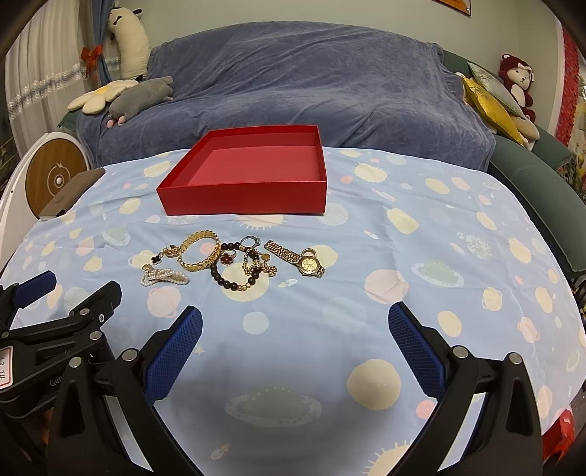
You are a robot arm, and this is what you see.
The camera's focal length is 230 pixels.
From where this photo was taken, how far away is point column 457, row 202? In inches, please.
13.1
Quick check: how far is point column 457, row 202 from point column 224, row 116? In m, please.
0.862
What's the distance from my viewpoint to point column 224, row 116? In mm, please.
807
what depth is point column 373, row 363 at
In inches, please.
6.5
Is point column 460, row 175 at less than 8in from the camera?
no
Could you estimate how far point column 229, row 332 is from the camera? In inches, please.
7.5
